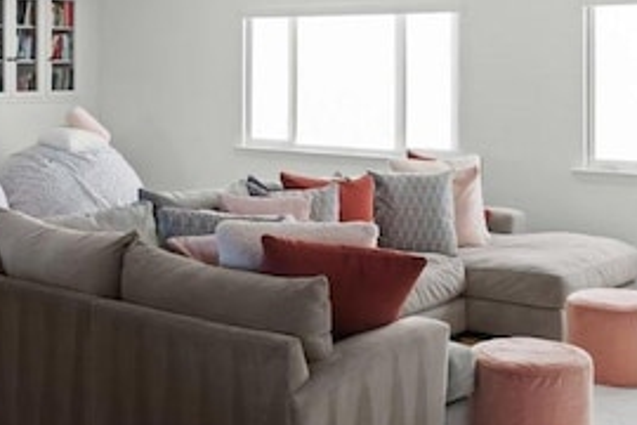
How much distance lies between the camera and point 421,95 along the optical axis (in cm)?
799

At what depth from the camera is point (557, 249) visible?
622 cm

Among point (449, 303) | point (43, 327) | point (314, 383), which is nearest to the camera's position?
point (314, 383)

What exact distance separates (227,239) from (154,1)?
5.71 m

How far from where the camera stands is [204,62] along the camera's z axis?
915 cm

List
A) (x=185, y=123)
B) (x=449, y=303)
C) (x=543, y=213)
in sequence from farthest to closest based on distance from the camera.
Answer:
(x=185, y=123)
(x=543, y=213)
(x=449, y=303)

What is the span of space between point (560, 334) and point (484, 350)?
4.83 ft

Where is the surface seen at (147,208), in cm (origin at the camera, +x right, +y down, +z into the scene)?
(-77, -2, 499)

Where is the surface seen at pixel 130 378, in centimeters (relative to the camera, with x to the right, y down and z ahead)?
(-64, 57, 381)

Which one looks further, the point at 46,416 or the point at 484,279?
the point at 484,279

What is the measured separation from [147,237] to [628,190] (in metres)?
3.45

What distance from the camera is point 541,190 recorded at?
289 inches

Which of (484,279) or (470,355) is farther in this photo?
(484,279)

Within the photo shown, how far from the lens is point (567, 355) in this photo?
4226 millimetres

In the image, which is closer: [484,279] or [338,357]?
[338,357]

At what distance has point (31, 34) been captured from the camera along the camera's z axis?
931cm

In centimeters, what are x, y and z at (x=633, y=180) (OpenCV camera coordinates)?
(198, -20, 696)

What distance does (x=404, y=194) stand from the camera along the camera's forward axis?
6155mm

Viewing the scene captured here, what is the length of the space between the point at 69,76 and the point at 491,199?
4131 millimetres

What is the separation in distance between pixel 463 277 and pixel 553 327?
21.2 inches

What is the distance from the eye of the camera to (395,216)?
6.14 metres

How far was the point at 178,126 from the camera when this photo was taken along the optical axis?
9364mm

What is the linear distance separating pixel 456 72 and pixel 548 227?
4.20 ft
